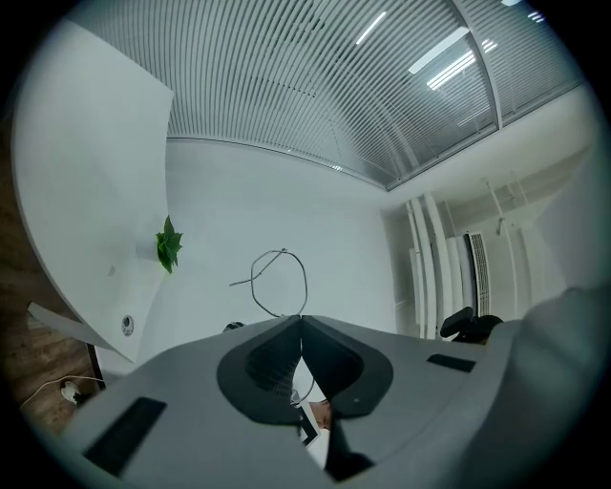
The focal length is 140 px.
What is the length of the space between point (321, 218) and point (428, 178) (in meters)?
0.987

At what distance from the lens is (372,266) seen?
121.5cm

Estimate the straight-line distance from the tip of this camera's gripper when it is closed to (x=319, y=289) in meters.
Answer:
0.828

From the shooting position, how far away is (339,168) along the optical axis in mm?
900

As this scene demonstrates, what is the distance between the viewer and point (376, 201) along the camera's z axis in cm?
131.4

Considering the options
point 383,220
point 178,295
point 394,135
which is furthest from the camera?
point 383,220

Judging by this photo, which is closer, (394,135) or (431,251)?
(394,135)

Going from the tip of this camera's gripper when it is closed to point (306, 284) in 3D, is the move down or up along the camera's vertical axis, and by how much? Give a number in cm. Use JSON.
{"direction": "down", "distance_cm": 19.2}

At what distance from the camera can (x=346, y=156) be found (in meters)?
0.817

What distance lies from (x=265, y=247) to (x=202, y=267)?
1.123 ft

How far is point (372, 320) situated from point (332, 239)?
78.9 centimetres

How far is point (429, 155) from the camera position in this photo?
0.739 meters

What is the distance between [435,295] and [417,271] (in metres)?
0.295

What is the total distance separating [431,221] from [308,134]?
1294 millimetres

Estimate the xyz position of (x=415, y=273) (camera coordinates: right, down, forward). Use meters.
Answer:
(1.098, 0.293, 1.217)

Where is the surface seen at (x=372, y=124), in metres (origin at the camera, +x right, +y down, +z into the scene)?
(0.350, -0.624, 0.581)

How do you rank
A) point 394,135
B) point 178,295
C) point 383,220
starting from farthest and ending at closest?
point 383,220, point 394,135, point 178,295

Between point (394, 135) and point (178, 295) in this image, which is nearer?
point (178, 295)

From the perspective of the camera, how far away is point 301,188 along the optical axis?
993 mm

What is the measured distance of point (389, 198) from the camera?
125.0cm

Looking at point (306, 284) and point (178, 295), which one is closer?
point (178, 295)

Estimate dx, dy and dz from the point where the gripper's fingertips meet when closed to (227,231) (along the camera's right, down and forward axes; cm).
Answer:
(-41.6, -12.0, 59.1)

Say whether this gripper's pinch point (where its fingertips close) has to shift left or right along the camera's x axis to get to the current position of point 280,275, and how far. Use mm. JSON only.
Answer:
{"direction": "left", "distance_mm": 150}

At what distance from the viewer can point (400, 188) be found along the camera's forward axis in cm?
110.0

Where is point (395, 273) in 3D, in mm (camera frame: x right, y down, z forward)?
(980, 320, 1401)

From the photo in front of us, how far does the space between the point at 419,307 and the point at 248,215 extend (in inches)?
66.33

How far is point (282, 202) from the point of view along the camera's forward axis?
0.895 metres
